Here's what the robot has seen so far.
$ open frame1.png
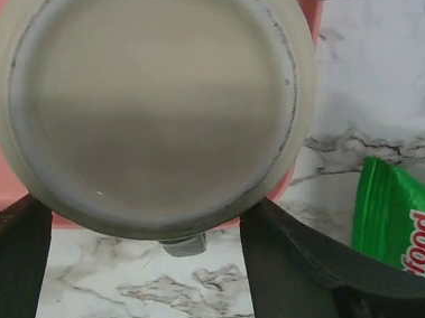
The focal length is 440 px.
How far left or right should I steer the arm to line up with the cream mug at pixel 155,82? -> 0.4 cm to the right
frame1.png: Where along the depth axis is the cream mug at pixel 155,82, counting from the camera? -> 10.5 cm
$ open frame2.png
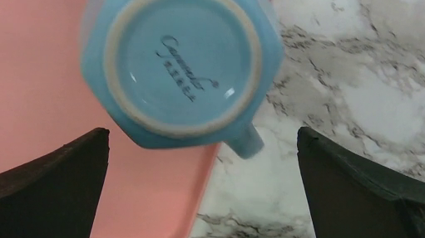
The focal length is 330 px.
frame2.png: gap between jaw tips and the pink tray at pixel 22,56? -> 12.5 cm
